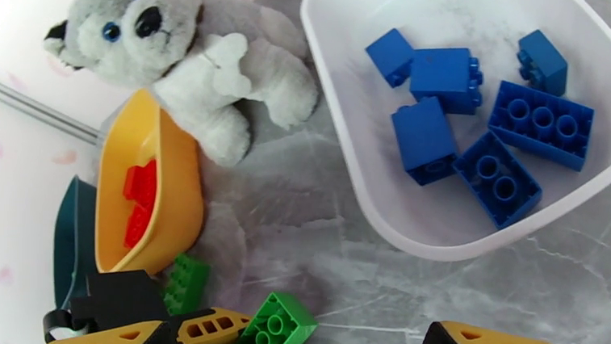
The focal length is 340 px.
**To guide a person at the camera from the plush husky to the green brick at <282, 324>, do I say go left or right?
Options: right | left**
right

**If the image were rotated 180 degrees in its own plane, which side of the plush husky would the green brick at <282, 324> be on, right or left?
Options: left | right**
left

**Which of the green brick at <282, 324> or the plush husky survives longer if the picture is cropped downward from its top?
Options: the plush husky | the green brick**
the green brick

